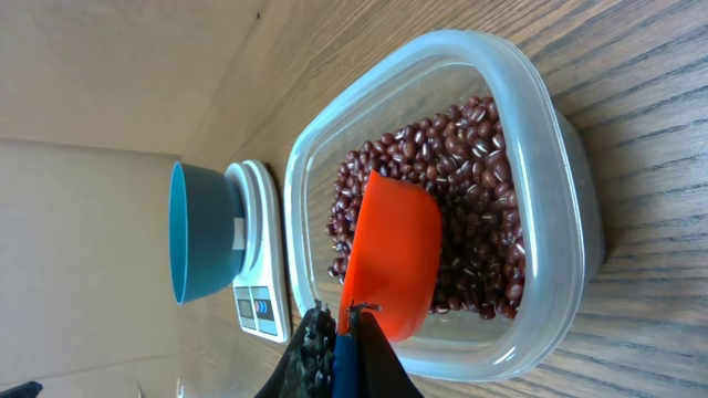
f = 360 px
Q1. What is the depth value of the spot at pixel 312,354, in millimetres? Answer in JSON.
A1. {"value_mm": 68}

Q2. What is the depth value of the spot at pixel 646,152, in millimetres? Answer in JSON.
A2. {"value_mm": 129}

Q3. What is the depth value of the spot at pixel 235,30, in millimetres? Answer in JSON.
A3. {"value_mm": 541}

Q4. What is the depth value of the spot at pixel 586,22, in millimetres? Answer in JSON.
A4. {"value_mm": 147}

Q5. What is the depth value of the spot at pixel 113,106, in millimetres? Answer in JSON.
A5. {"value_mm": 752}

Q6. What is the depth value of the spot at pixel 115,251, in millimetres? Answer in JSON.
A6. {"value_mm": 1063}

